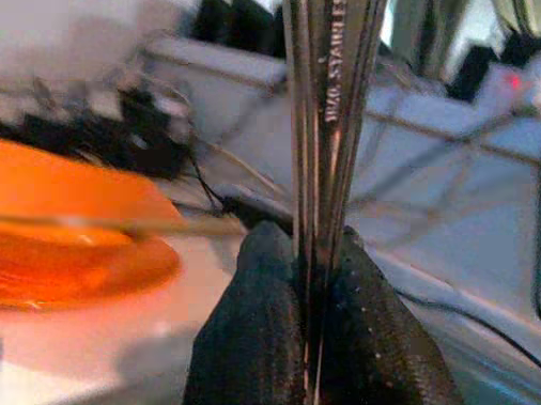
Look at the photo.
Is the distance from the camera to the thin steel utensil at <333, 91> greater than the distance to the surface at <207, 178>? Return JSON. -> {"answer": false}
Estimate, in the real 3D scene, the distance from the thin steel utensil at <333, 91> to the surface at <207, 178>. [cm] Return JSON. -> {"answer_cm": 64.4}
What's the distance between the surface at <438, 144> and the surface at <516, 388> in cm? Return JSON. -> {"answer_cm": 25.8}
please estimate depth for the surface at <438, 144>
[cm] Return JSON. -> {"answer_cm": 48.5}
